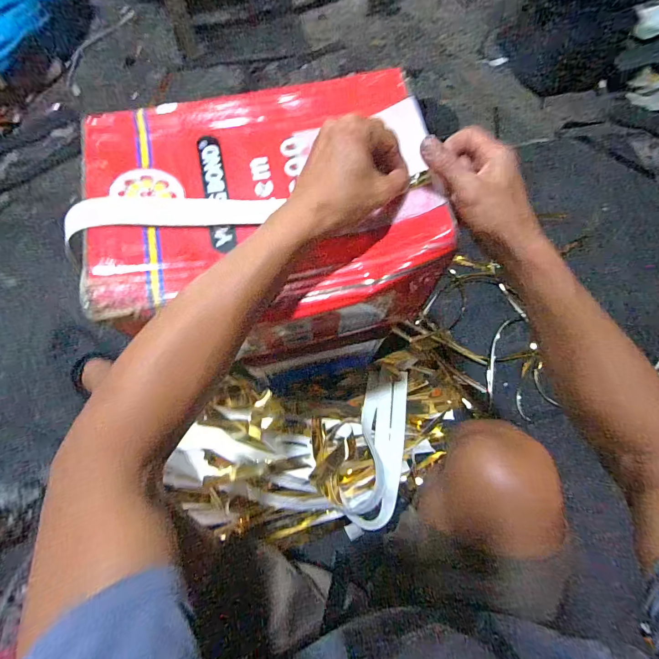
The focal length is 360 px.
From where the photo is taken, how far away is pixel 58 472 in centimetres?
21.8

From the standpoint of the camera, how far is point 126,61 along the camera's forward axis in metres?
1.014

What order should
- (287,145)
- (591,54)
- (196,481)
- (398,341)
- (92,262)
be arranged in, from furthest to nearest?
(591,54) → (398,341) → (196,481) → (287,145) → (92,262)

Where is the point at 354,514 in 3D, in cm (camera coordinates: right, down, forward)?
(4.5, 32.8, 63.2)

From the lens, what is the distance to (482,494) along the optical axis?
0.321 meters

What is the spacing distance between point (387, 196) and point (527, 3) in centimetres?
112.0

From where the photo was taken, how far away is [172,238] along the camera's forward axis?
1.144 ft

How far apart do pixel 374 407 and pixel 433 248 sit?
433 mm

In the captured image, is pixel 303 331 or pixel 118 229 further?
pixel 303 331

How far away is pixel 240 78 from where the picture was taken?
104.4 centimetres

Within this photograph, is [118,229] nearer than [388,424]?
Yes

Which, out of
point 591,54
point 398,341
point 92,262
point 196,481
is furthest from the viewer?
point 591,54

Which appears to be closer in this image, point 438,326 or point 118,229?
point 118,229

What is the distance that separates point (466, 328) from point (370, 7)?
1.033m

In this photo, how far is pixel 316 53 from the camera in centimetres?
108.7

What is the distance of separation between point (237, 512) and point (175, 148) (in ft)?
1.871

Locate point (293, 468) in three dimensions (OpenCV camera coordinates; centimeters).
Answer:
(-6.6, 25.3, 64.6)

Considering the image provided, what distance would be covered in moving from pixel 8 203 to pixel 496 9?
139.5 cm

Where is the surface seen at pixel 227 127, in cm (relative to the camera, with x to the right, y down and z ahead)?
(-11.3, -22.4, 39.5)

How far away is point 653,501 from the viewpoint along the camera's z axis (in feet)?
0.948

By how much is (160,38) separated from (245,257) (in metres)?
1.197

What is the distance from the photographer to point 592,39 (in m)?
0.933

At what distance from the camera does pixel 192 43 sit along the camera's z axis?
3.263 feet
